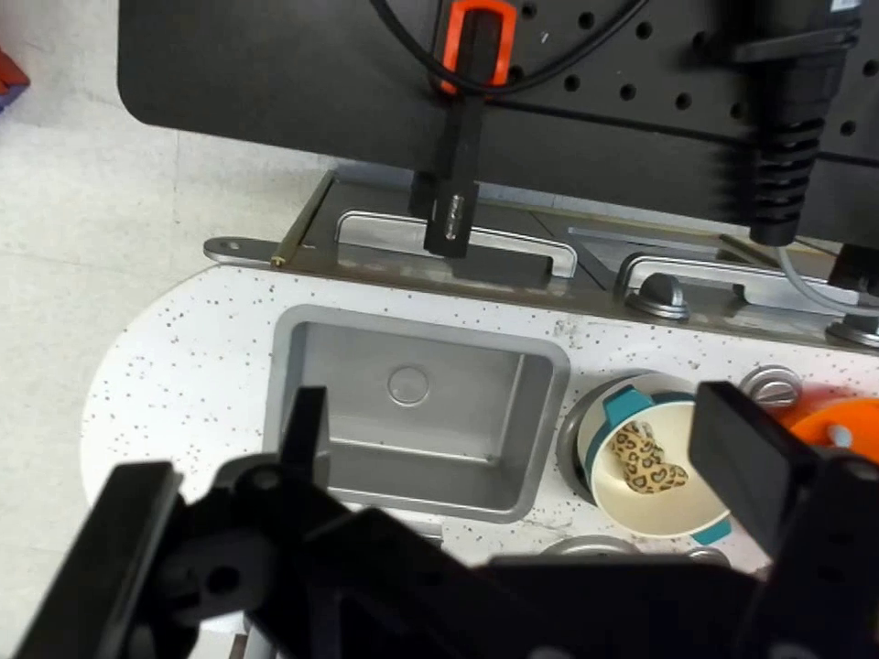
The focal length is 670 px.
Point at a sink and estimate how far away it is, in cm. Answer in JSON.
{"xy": [455, 394], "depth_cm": 66.4}
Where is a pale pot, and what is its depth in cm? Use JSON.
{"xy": [667, 513], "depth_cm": 58.2}
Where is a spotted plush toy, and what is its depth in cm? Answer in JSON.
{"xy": [645, 463], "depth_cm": 57.6}
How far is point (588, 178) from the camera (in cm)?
35.0
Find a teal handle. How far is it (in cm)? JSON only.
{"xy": [624, 405], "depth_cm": 55.6}
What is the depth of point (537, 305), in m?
0.575
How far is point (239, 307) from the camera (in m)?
0.583
